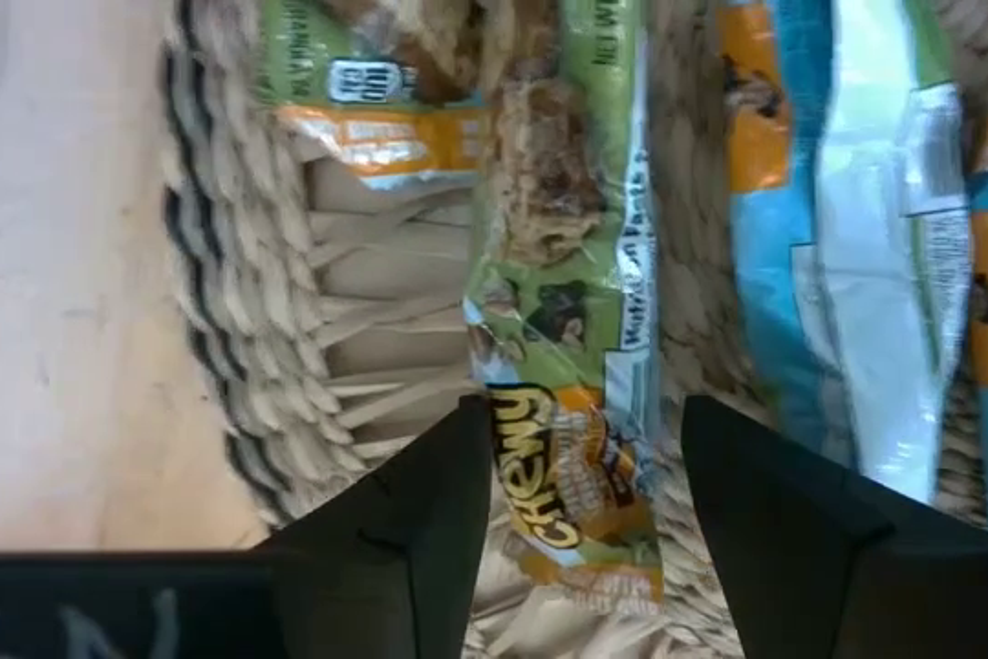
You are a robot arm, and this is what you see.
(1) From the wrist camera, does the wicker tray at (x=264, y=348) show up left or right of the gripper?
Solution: My answer: left.
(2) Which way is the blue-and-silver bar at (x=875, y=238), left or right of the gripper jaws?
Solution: Right, I think.
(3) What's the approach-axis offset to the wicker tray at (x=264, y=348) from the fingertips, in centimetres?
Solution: 1.9 centimetres in the pointing direction.
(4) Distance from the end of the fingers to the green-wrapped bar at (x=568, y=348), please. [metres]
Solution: Estimated at 0.022 metres.
